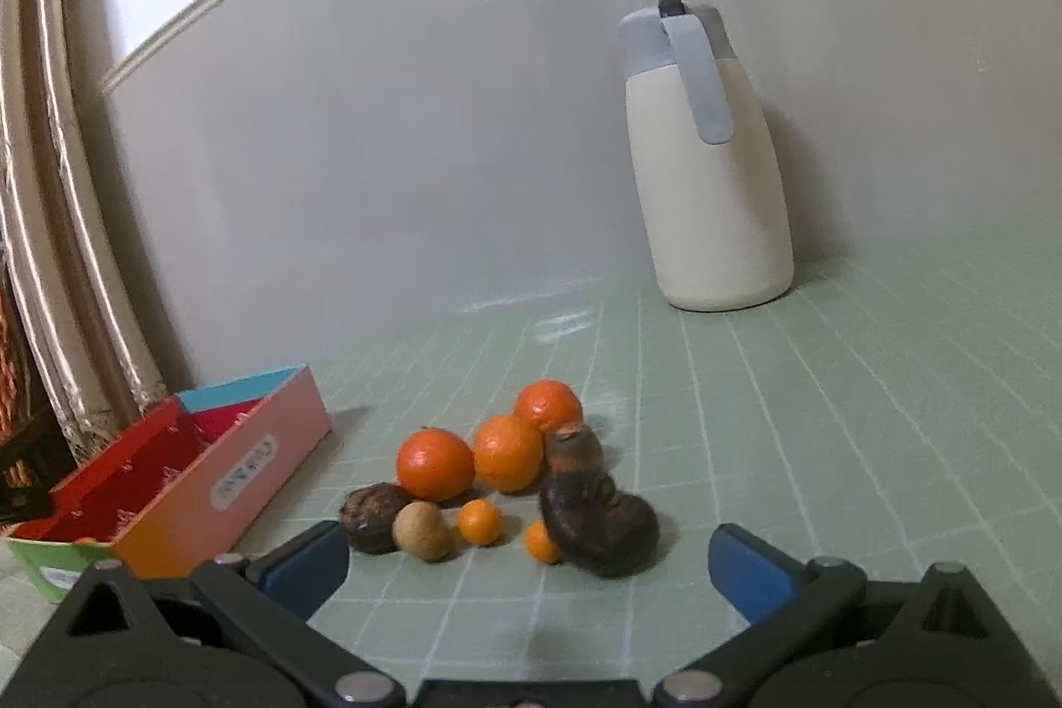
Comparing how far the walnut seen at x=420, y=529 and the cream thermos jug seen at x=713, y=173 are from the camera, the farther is the cream thermos jug.
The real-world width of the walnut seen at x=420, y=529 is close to 2cm.
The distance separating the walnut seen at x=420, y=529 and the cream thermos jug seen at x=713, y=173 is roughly 33cm.
